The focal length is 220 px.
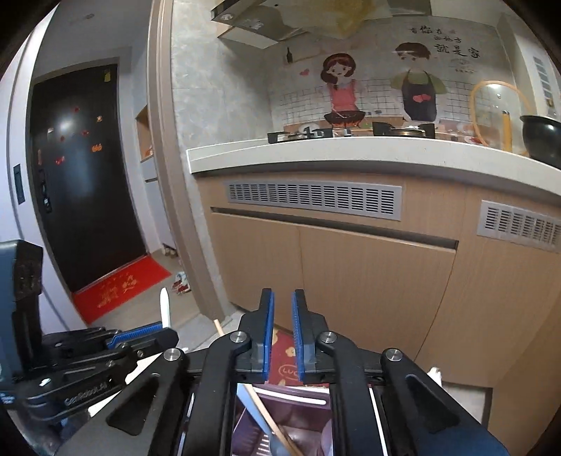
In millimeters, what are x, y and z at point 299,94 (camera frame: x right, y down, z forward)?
(100, -808, 1020)

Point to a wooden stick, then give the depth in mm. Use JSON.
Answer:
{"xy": [267, 410], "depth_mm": 176}

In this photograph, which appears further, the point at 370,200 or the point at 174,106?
the point at 174,106

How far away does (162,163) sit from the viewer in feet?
2.549

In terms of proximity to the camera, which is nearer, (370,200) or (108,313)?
(370,200)

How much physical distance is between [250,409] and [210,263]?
90.6cm

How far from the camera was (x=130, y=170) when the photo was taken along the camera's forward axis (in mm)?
1667

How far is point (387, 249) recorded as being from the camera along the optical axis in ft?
1.625

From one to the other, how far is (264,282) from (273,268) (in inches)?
4.50

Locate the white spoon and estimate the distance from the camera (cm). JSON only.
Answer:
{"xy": [165, 309], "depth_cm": 15.3}

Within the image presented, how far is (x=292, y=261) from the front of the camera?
0.719 metres

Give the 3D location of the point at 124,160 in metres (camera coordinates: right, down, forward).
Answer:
(-1.530, -0.753, 1.606)

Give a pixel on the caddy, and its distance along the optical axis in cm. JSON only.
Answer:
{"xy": [281, 421], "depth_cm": 19.0}

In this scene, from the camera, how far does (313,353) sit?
0.072m

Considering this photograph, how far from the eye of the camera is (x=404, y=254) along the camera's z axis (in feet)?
1.541

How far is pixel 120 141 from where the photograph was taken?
154.9cm

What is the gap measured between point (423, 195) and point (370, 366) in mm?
451

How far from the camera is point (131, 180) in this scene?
67.21 inches

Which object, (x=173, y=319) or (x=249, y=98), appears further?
(x=173, y=319)

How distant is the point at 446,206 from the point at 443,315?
30.4cm
